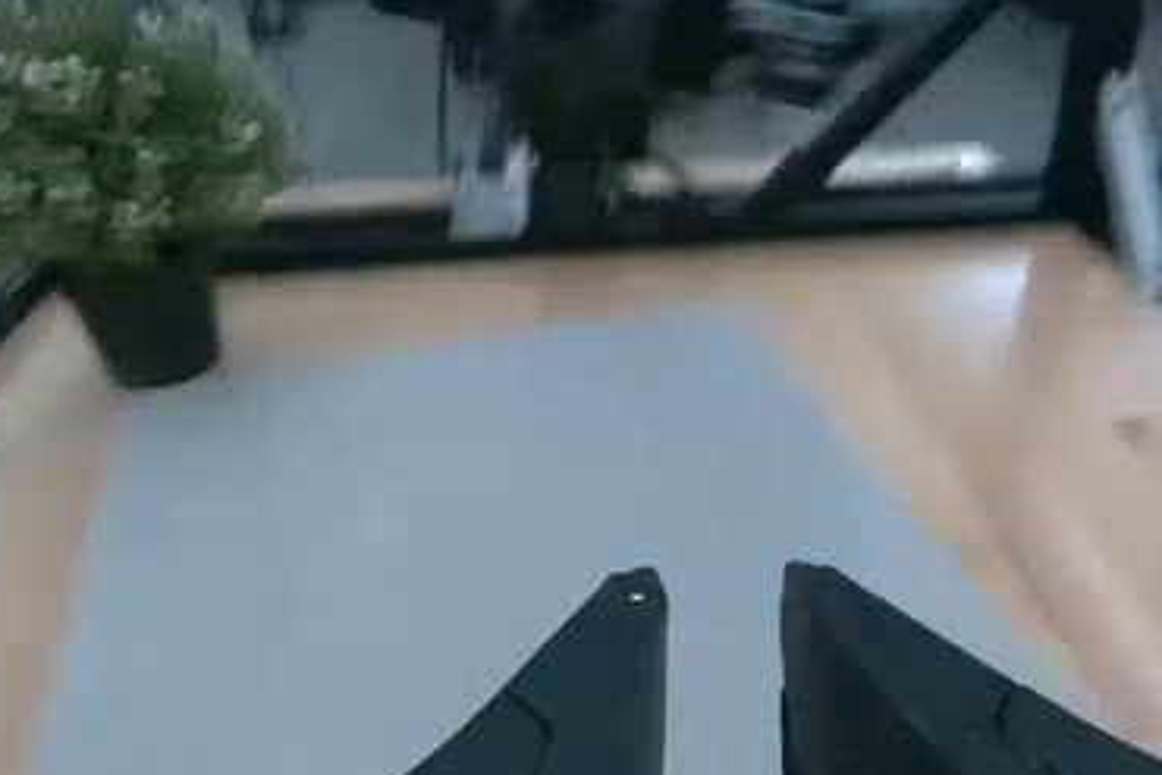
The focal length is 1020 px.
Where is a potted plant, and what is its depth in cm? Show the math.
Position in the image: (92, 139)
Endpoints: (14, 272), (207, 13)
Span in pixels = √((207 - 14)² + (272 - 13)²) = 323 px
Real span ≈ 15.8 cm
Distance from the camera = focal length · real span / span in pixels = 1020 · 15.8 / 323 = 49.9 cm
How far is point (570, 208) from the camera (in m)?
0.70
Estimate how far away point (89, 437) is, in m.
0.53
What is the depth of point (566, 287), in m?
0.66
